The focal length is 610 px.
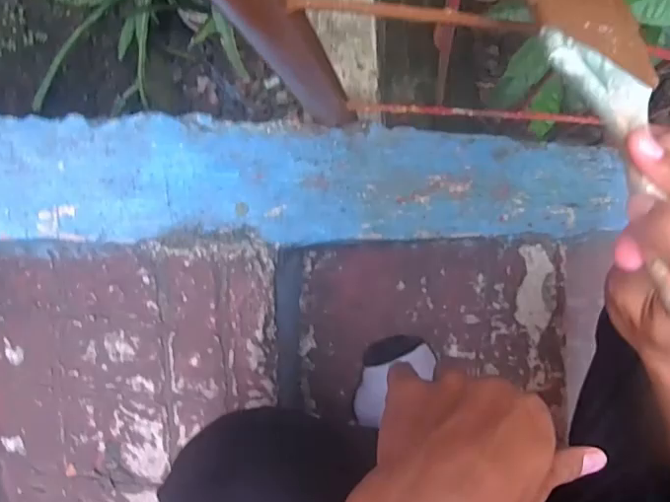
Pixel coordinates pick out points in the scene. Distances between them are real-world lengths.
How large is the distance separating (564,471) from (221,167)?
436 mm

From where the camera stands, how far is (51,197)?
0.56 metres

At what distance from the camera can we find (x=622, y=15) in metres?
0.29

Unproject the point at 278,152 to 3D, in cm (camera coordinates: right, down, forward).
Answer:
(-5.9, -10.1, 62.6)

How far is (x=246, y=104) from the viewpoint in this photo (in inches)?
41.02

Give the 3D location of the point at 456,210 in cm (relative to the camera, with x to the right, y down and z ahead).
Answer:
(14.2, -4.7, 70.3)

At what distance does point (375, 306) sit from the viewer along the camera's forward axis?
75.8cm

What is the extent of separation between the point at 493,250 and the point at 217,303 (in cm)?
35.1

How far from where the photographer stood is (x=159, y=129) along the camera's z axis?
0.59 metres

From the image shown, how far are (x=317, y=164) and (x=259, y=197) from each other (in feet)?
0.24

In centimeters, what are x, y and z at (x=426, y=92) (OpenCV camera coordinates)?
(18.5, -32.3, 120.5)

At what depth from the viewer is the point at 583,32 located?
266mm

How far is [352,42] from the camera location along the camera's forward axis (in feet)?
3.20

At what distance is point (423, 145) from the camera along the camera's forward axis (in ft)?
2.26

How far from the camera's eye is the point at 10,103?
679 millimetres
